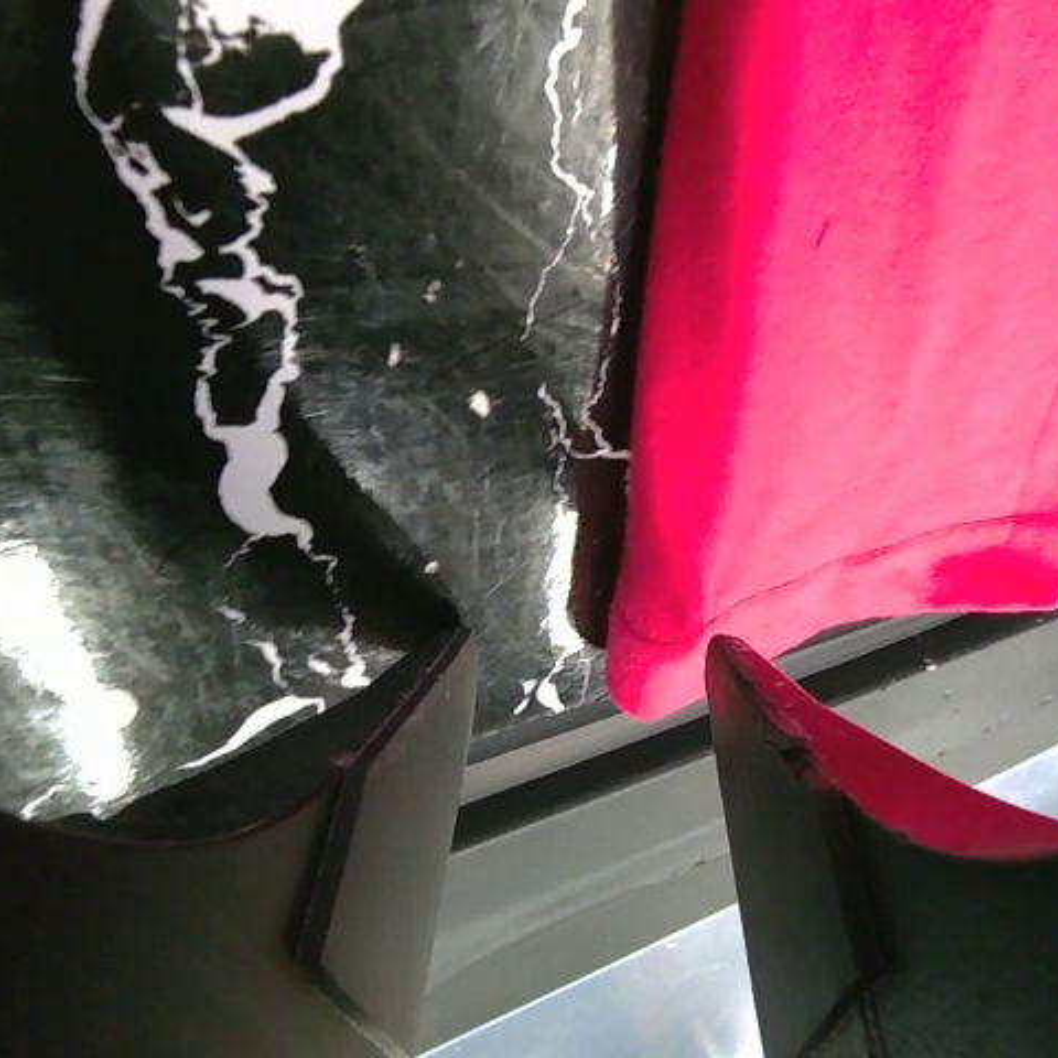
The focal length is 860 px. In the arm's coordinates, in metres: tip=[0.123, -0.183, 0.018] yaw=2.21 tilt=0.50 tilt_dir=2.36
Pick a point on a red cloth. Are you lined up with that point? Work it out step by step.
Red cloth: pixel (973, 292)
Spot straight below the gripper: (556, 603)
Gap right in the picture: about 0.071 m
Gap up in the picture: about 0.049 m
Picture right, in the arm's axes = (cos(yaw), sin(yaw)) = (cos(2.21), sin(2.21)) = (-0.597, 0.803)
Picture up, in the arm's axes = (-sin(yaw), cos(yaw)) = (-0.803, -0.597)
Move = gap right * picture right + gap up * picture up = 0.071 * (-0.597, 0.803) + 0.049 * (-0.803, -0.597) = (-0.082, 0.028) m
Goal = tip + move = (0.123, -0.183) + (-0.082, 0.028) = (0.041, -0.155) m
Distance to move = sqrt((-0.082)^2 + 0.028^2) = 0.087 m
Lined up (within 0.02 m)? 0.087 >= 0.02, so no
